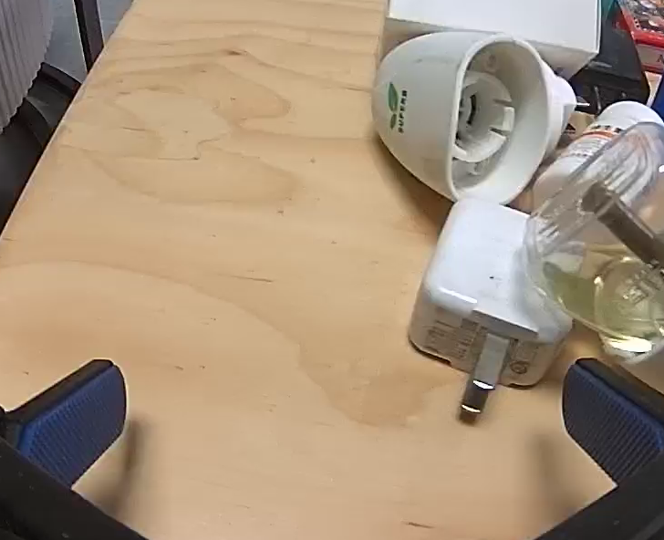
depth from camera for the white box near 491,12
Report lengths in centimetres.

21.9

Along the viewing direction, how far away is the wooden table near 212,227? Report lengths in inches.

8.7

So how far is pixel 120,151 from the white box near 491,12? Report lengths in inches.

5.6

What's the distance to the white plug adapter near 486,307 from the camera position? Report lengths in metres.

0.174

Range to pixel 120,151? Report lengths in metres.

0.239

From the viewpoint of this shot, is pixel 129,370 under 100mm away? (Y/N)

N

